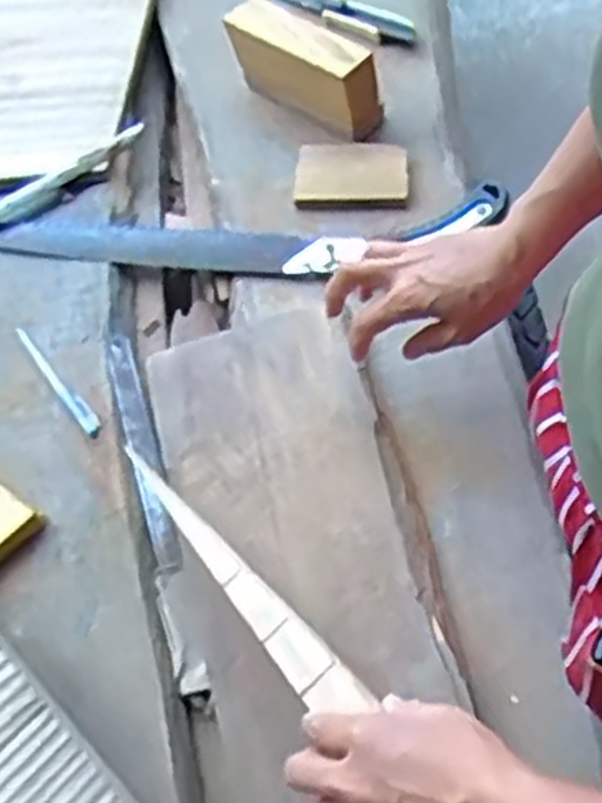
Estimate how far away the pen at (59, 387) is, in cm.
73.6
